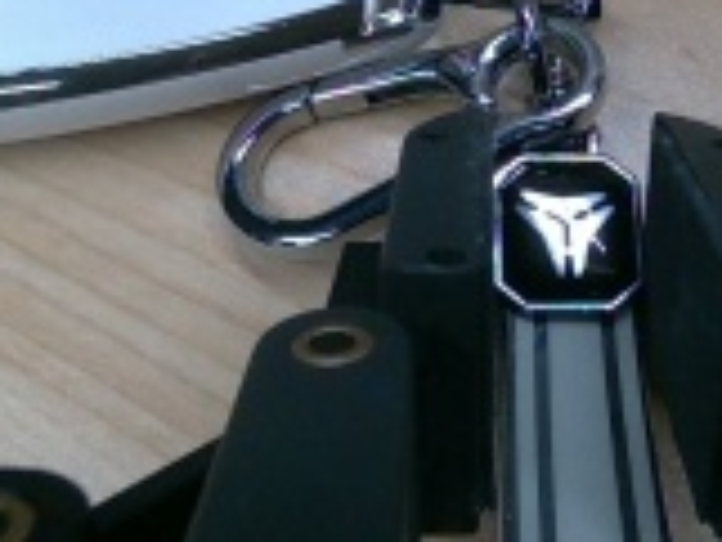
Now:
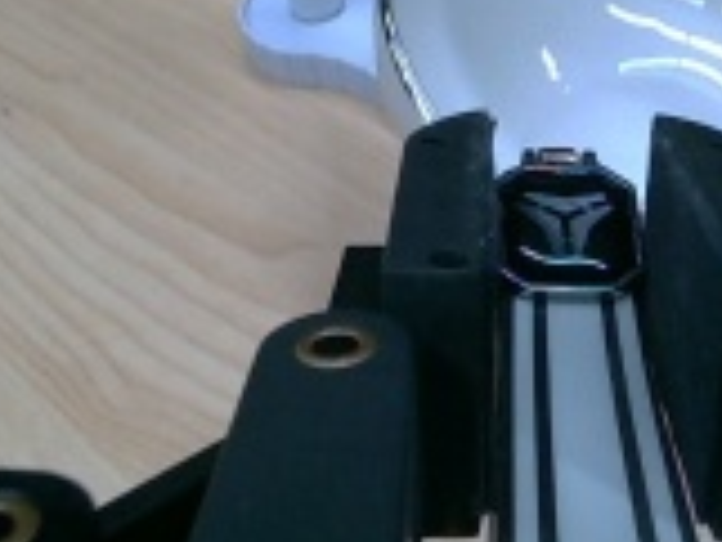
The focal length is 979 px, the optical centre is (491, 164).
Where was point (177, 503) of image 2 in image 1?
on the gripper
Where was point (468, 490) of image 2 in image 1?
on the gripper
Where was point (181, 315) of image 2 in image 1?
out of view
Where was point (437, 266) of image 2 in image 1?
on the gripper
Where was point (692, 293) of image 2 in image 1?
on the gripper
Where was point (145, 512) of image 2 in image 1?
on the gripper
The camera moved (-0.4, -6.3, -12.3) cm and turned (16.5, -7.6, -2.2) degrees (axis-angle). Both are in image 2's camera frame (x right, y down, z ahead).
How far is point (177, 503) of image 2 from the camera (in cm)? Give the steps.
In image 1: it moves with the camera, so can't triangulate
Estimated depth ≈ 6.8 cm
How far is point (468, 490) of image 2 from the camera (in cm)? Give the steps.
In image 1: it moves with the camera, so can't triangulate
Estimated depth ≈ 8.1 cm
